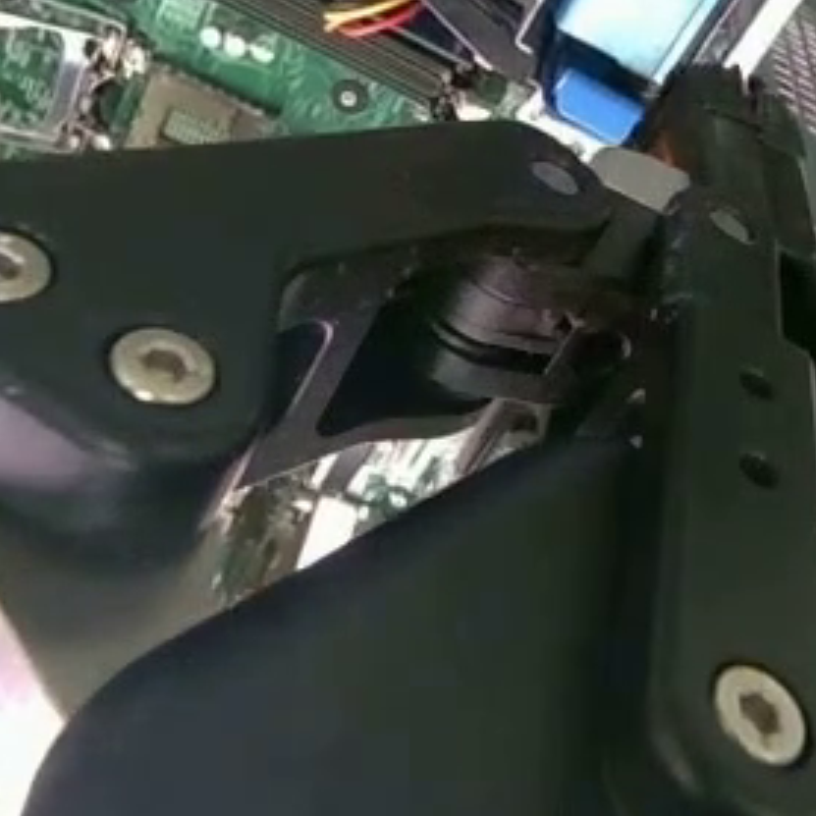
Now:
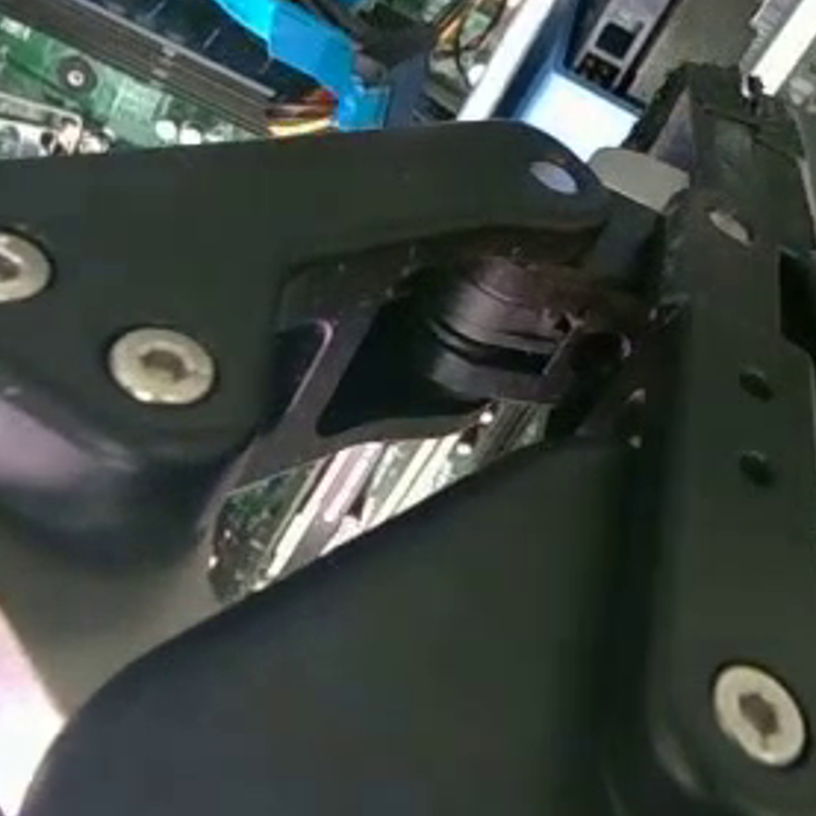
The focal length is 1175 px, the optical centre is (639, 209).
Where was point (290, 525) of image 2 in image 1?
hidden
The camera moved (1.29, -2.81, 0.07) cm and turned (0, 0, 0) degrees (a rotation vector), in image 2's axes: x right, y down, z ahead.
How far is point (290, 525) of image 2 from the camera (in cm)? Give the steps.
In image 1: hidden, so can't triangulate
Estimated depth ≈ 35.6 cm
